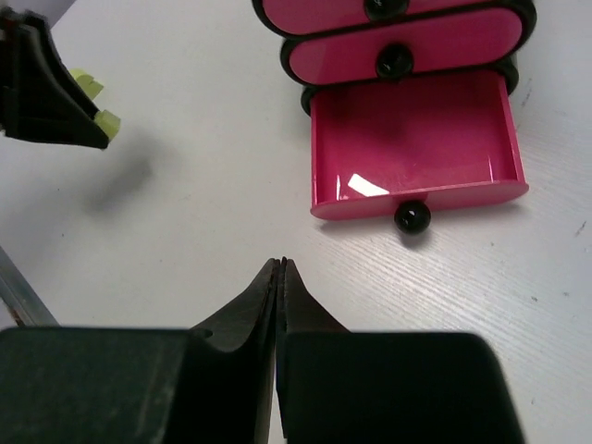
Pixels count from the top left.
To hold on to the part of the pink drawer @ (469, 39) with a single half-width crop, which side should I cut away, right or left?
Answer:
left
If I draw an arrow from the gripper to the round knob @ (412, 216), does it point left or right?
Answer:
right
